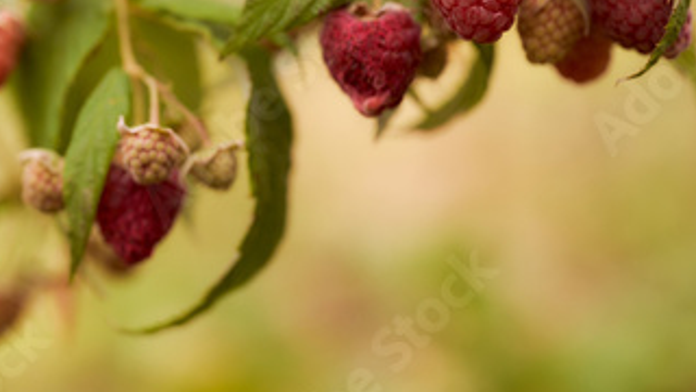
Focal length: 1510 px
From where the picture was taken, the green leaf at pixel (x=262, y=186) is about 0.29m away.
